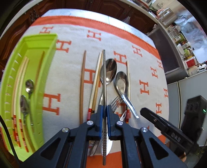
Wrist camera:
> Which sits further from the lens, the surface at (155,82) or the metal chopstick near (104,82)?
The surface at (155,82) sits farther back.
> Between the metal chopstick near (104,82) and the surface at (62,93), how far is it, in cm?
I'd say 9.1 centimetres.
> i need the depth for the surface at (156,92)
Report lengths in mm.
About 257 millimetres.
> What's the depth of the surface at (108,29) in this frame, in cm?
I'd estimate 24.6 centimetres.
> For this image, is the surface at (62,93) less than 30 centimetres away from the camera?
yes
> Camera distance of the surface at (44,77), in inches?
Approximately 5.1 inches.
